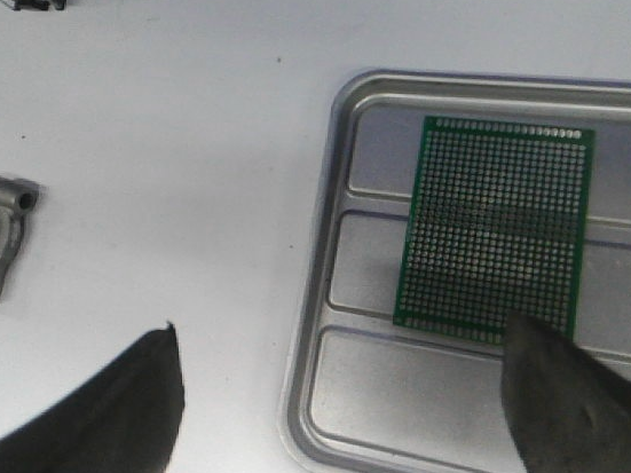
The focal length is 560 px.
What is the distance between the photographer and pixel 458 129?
0.212 meters

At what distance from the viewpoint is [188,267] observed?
9.17 inches

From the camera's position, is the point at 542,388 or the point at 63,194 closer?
the point at 542,388

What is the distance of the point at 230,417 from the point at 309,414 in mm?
32

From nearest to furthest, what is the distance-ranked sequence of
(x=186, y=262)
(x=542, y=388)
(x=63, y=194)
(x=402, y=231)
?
(x=542, y=388) < (x=402, y=231) < (x=186, y=262) < (x=63, y=194)

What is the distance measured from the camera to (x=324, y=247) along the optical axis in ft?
0.710

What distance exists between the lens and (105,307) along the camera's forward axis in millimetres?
238

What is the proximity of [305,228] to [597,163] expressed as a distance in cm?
11.0

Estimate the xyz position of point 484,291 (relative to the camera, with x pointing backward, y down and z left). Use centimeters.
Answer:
(-20.0, 1.9, -6.0)

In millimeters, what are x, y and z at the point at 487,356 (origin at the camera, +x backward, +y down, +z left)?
(-196, 41, -59)

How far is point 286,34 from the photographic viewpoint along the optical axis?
241 mm

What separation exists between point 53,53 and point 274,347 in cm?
17.6

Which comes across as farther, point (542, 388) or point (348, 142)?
point (348, 142)

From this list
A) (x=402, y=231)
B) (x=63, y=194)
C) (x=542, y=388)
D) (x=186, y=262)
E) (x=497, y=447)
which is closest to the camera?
(x=542, y=388)

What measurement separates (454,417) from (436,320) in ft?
0.107

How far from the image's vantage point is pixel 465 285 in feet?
0.662

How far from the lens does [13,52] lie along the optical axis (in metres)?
0.275

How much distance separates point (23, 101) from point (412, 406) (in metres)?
0.221

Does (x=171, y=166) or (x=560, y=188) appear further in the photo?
(x=171, y=166)

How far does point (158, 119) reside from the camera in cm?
24.9

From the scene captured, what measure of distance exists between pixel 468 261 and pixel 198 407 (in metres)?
0.116

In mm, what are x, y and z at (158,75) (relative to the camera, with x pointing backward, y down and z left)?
(-253, -72, 70)

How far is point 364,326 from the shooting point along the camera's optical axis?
0.208 m
